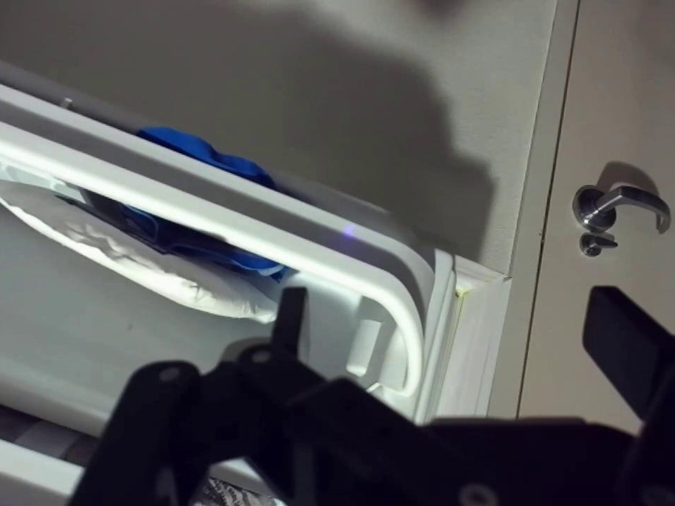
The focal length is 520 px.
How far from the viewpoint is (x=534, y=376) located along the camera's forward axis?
672 mm

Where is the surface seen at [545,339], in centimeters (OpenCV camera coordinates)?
(28.4, 11.8, 69.5)

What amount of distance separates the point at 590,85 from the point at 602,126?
0.09 m

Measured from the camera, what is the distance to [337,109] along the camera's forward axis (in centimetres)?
72.0

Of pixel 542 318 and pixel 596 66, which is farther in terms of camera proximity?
pixel 596 66

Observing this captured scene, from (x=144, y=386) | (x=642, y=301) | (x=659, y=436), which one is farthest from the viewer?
(x=642, y=301)

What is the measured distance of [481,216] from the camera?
2.383 feet

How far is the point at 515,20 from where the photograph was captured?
88.6 cm

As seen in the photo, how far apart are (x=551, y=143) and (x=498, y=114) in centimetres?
9.9

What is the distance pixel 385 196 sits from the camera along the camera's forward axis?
27.22 inches

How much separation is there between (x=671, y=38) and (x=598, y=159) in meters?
0.39

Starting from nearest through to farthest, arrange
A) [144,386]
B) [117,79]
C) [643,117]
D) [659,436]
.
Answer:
[659,436], [144,386], [117,79], [643,117]

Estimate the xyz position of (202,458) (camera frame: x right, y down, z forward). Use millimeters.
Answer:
(-29, 45, 114)

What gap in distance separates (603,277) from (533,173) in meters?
0.19

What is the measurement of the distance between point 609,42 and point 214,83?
740 mm

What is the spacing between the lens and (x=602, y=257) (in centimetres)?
77.2

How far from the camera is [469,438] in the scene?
9.4 cm

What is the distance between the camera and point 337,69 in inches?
29.32

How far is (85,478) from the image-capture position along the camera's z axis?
83 millimetres

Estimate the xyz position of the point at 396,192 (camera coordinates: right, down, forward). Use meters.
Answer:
(0.080, -0.083, 0.699)

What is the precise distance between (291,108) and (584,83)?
0.54m

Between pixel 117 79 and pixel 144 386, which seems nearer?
pixel 144 386

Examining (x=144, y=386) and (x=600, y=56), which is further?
(x=600, y=56)
